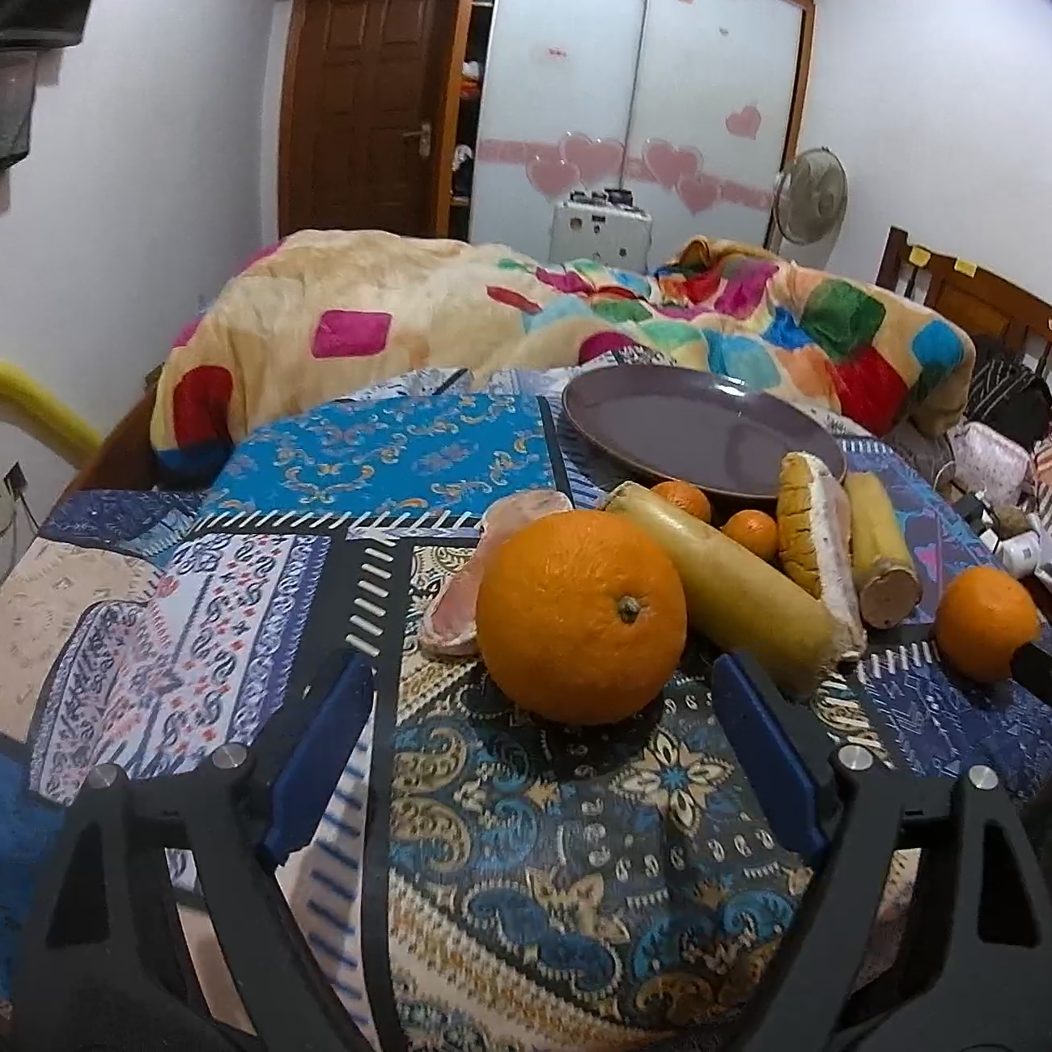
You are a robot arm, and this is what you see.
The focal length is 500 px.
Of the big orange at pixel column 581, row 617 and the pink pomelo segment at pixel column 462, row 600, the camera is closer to the big orange.
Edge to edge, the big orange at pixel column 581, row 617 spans 63 mm.
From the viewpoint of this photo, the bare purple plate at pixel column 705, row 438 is 329 mm away.
